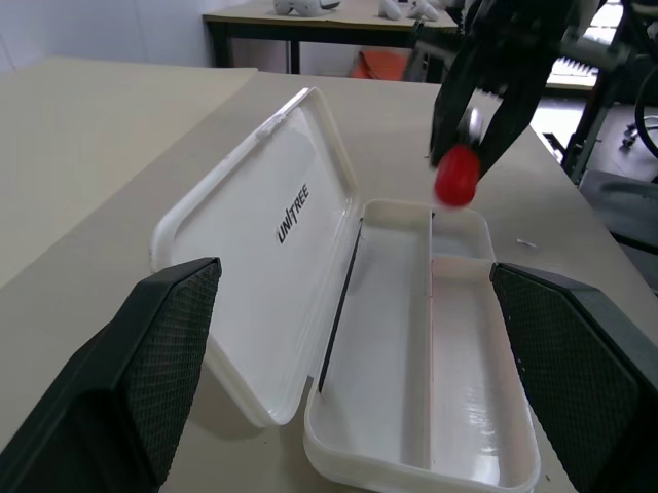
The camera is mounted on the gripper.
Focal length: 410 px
Pixel (328,443) appears at a camera distance of 0.175 m.
Pixel (427,415) appears at a camera distance of 0.188 m.
Pixel (329,175) appears at a camera distance of 0.297 m.
Pixel (308,196) appears at a camera distance of 0.256 m.
Pixel (418,233) appears at a camera distance of 0.310 m.
Pixel (491,89) appears at a camera distance of 0.215 m.
The scene depth at pixel (317,140) is 0.283 m.
